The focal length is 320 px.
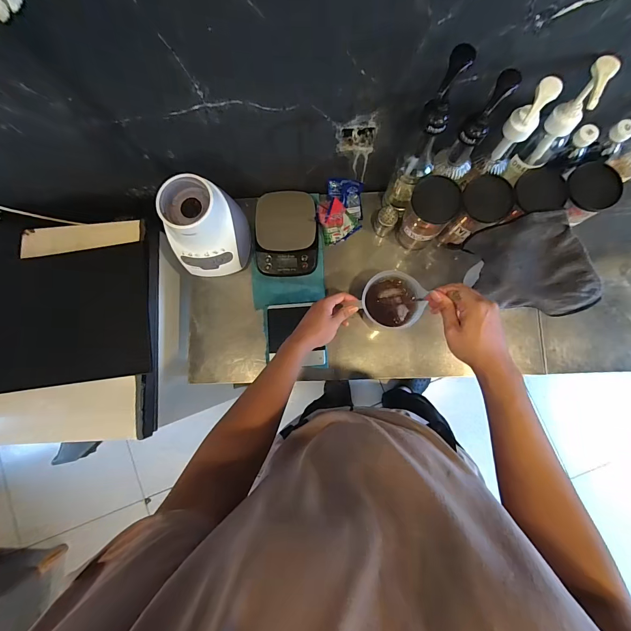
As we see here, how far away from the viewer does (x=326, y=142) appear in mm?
611

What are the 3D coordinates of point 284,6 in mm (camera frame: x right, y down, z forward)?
(-35, -356, 371)

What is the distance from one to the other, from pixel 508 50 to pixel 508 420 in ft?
1.610

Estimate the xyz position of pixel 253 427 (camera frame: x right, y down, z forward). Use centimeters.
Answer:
(-8.8, 15.7, 45.3)

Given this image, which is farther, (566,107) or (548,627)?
(566,107)

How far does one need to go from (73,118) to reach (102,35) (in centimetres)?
20.0

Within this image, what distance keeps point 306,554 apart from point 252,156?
2.183 feet

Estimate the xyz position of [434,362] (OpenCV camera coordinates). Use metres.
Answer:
(0.274, 0.109, 0.744)

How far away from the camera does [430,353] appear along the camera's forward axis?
74.4cm

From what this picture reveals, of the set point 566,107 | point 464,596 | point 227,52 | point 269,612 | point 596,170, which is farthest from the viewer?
point 596,170

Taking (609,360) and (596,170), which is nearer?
(596,170)

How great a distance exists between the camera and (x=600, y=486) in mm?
1499

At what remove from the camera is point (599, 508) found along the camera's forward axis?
4.892ft

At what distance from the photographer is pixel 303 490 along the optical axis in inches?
11.07

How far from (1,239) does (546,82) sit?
3.890 ft

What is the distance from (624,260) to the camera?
29.11 inches

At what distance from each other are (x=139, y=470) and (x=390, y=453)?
1536 millimetres

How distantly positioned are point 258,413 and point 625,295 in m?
0.868

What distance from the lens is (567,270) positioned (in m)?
0.534

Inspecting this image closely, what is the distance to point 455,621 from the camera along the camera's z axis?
19.1cm

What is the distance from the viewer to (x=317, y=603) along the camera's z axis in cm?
18.8

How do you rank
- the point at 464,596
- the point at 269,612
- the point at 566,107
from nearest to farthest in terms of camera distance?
1. the point at 269,612
2. the point at 464,596
3. the point at 566,107

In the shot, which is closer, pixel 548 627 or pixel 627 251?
pixel 548 627
